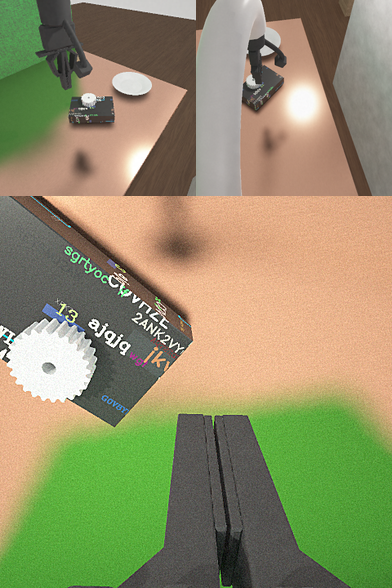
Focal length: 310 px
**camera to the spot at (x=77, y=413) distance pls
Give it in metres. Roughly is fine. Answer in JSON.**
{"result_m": 0.30}

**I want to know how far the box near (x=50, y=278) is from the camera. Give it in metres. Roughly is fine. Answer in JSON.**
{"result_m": 0.20}

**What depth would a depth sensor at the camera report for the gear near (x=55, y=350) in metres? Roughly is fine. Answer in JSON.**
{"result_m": 0.20}

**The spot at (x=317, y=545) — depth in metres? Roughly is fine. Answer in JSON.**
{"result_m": 0.43}

